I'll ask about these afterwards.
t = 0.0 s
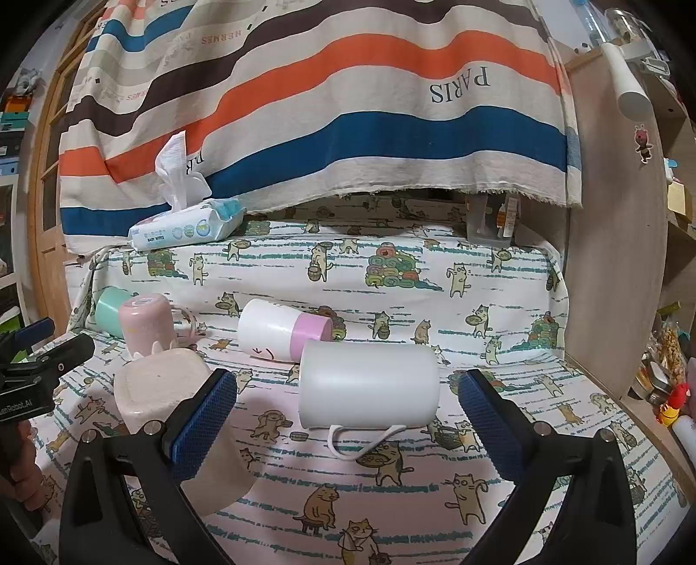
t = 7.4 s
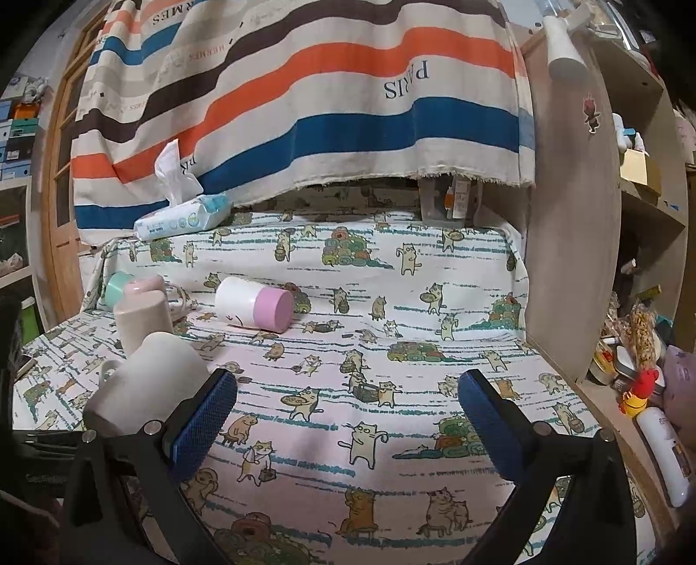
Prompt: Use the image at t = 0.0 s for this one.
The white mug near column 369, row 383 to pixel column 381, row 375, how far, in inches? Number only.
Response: 0.5

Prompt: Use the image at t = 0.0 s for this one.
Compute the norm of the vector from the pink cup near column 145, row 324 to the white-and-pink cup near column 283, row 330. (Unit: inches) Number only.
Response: 7.3

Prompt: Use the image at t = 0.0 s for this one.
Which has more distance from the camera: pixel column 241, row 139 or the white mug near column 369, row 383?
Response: pixel column 241, row 139

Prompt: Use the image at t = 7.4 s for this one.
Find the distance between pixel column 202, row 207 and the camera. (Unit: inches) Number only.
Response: 16.8

